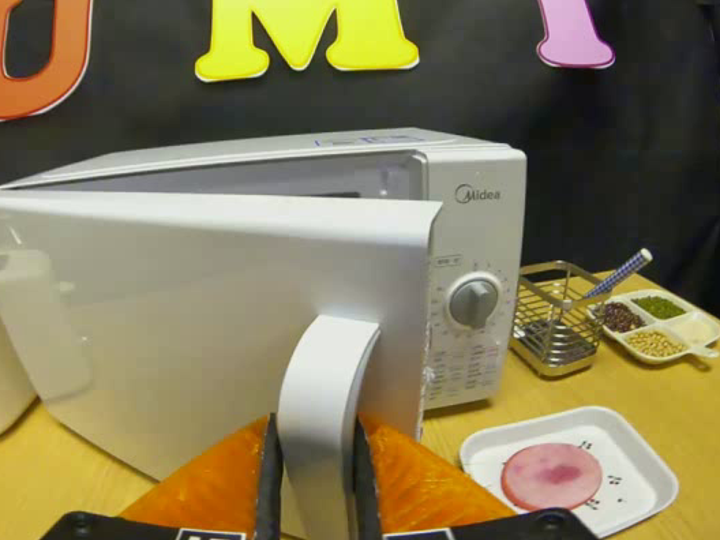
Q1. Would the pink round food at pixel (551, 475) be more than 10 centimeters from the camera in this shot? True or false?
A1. true

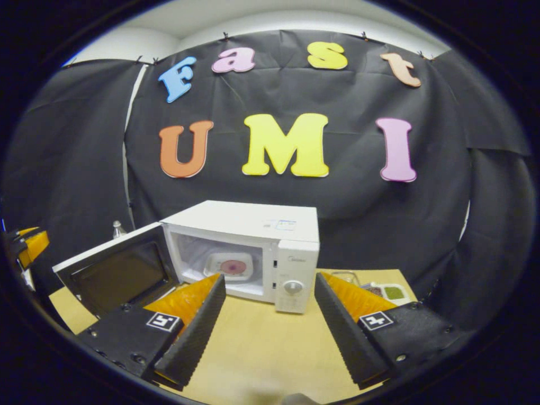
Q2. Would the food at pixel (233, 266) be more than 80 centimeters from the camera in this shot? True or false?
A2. false

